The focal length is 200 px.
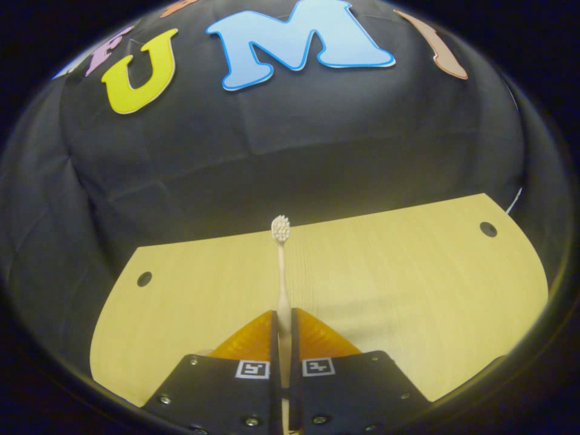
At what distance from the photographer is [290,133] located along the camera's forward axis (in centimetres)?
35.8

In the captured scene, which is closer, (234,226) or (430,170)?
(430,170)

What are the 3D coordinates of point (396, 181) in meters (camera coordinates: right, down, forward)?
(0.253, -0.097, 0.401)

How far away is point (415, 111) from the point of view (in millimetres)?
287

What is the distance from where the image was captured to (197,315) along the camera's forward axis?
0.909 feet

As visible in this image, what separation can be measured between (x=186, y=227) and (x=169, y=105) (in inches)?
15.70

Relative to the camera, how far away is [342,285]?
29.4 centimetres

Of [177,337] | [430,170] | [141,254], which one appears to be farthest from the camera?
[141,254]

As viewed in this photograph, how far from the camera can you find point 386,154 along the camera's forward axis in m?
0.364

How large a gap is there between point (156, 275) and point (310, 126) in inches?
20.69

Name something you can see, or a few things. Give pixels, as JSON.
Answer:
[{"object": "toothbrush", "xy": [283, 284]}]

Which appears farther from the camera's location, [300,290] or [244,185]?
[244,185]

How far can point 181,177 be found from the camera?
433 millimetres

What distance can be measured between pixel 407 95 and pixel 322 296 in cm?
47.5

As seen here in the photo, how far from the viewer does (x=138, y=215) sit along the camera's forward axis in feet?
1.645

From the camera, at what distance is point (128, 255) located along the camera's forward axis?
61.8 cm

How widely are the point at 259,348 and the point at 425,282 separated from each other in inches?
11.78

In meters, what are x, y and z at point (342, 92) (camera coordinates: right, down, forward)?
(0.106, -0.278, 0.293)
